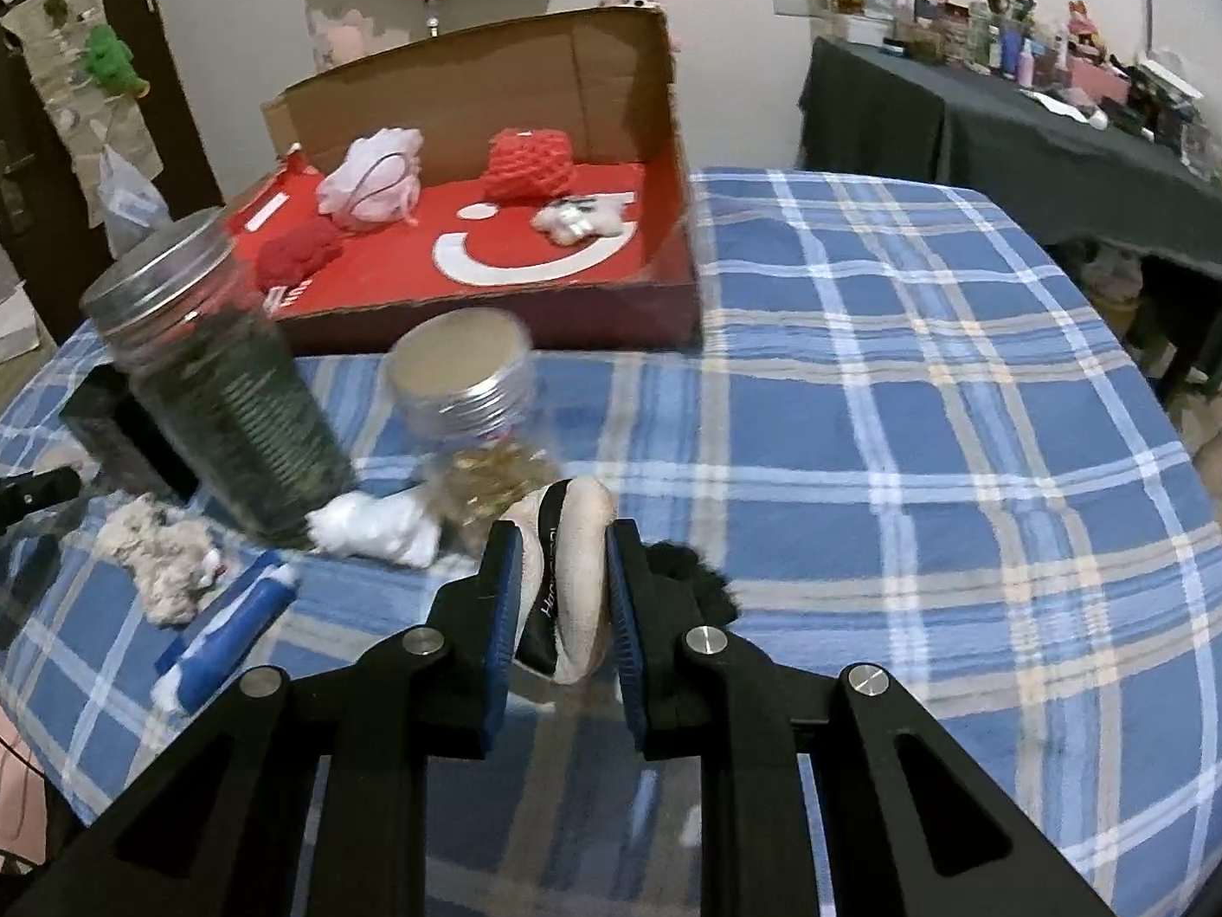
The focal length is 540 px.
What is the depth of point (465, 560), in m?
0.178
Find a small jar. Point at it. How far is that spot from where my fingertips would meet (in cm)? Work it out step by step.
Where the fingertips would meet: at (563, 548), depth ≈ 12.9 cm
Small jar: at (465, 385), depth ≈ 12.9 cm
Forward = object depth − fingertip depth = 12.9 − 12.9 = 0.0 cm
Right of the fingertips ≈ -2.4 cm
Down from the fingertips ≈ -4.0 cm
Straight-line distance = √(forward² + right² + down²) = √(0.0² + (-2.4)² + (-4.0)²) = 4.7 cm
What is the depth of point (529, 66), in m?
0.377
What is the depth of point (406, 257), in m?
0.354
